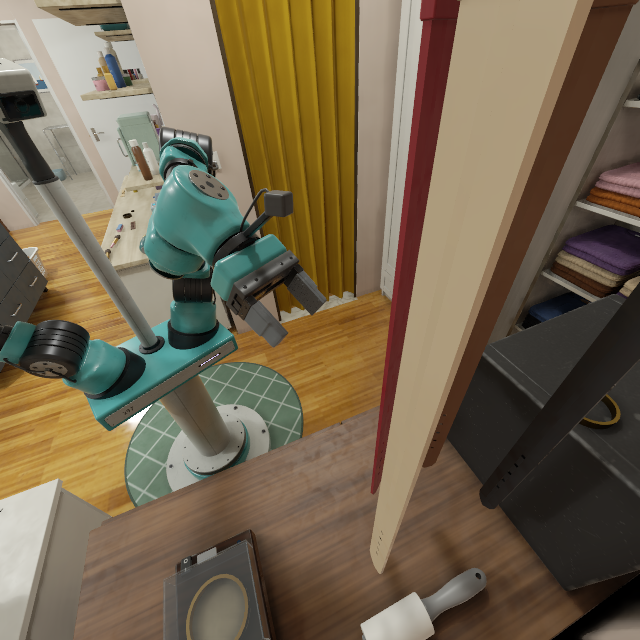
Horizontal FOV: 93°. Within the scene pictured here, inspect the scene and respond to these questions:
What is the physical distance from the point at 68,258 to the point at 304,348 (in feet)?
10.71

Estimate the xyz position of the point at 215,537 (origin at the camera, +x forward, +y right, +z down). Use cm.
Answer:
(59.5, -20.8, 43.2)

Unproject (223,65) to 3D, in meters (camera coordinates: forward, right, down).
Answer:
(1.360, -0.438, -1.156)

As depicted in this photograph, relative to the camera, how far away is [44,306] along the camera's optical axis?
2800 millimetres

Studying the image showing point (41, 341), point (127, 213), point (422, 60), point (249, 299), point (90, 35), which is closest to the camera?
point (422, 60)

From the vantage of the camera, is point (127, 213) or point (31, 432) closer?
point (31, 432)

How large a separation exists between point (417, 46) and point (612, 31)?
1715 millimetres

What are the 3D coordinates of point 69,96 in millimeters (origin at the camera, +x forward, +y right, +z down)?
(3714, -3105, -2770)

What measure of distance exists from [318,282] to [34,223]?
15.275 feet

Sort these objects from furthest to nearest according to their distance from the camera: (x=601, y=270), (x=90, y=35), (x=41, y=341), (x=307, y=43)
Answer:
(x=90, y=35) > (x=307, y=43) > (x=601, y=270) > (x=41, y=341)

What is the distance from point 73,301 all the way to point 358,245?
270.6cm

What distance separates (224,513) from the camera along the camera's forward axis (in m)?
0.63

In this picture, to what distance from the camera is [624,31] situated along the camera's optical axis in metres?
0.83

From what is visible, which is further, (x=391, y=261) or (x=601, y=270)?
(x=391, y=261)

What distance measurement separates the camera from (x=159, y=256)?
395mm

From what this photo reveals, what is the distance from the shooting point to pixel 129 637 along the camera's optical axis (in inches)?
19.64

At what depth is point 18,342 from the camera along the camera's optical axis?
772 mm

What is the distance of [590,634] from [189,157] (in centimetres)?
104.3

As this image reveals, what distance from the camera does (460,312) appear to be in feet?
0.34

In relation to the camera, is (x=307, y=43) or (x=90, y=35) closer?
(x=307, y=43)

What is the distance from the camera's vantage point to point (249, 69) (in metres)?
1.42

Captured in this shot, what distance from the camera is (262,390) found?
191.0 centimetres

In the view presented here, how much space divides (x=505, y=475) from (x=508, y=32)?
504 millimetres
